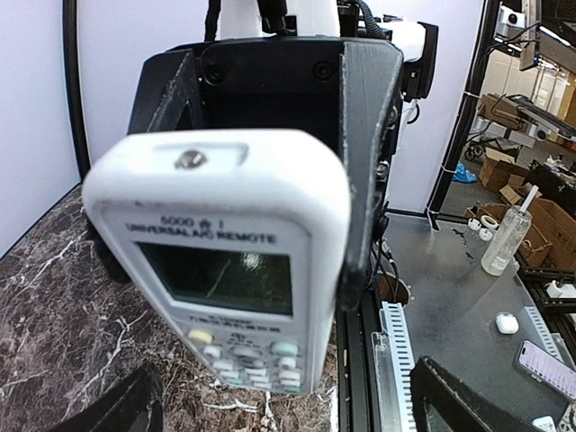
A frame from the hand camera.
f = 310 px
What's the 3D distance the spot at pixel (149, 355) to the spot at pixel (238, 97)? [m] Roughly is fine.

0.42

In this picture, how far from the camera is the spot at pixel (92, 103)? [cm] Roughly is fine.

72

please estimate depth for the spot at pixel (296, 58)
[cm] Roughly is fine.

10

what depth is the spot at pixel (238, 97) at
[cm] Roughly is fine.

11

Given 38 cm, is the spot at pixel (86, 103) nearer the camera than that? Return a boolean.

False

